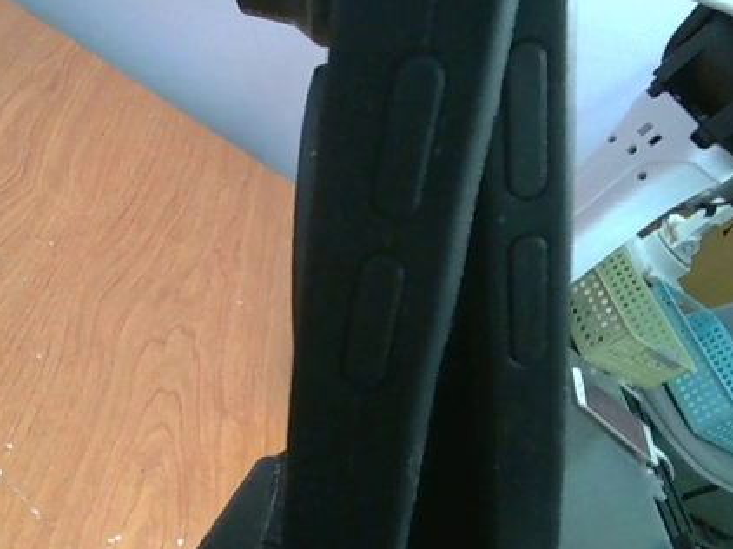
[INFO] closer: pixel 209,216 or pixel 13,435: Pixel 13,435.
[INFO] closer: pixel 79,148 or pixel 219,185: Pixel 79,148.
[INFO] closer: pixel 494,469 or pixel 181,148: Pixel 494,469.
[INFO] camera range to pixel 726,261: 362.0 centimeters.
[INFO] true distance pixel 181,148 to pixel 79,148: 12.1 centimeters.
